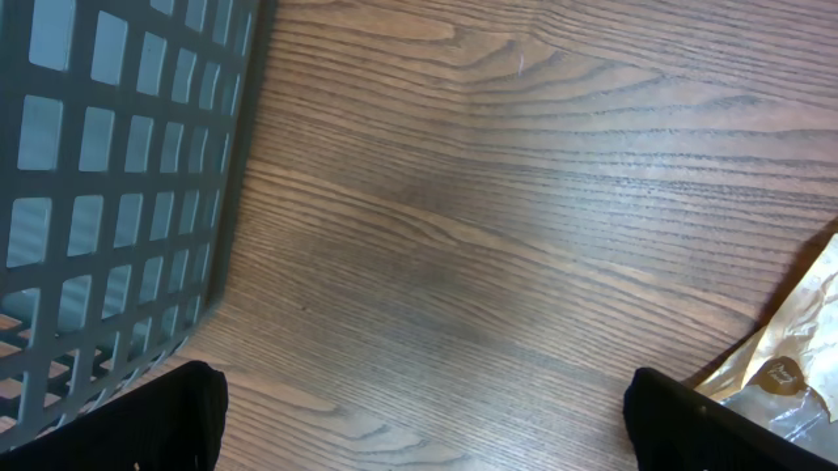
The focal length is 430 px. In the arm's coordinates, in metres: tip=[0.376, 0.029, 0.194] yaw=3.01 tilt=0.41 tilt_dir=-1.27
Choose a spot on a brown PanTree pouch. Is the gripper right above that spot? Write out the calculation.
Brown PanTree pouch: at (773, 383)
Spot straight below the gripper: (472, 261)
Error right in the image: about 0.174 m
Error up in the image: about -0.061 m
Image right, in the arm's axes = (cos(yaw), sin(yaw)) = (cos(3.01), sin(3.01)) = (-0.991, 0.131)
Image up, in the arm's axes = (-sin(yaw), cos(yaw)) = (-0.131, -0.991)
Move = error right * image right + error up * image up = 0.174 * (-0.991, 0.131) + (-0.061) * (-0.131, -0.991) = (-0.164, 0.083) m
Goal = tip + move = (0.376, 0.029) + (-0.164, 0.083) = (0.212, 0.112) m
Length of the move = sqrt((-0.164)^2 + 0.083^2) = 0.184 m
Lined up (within 0.02 m)? 0.184 >= 0.02, so no
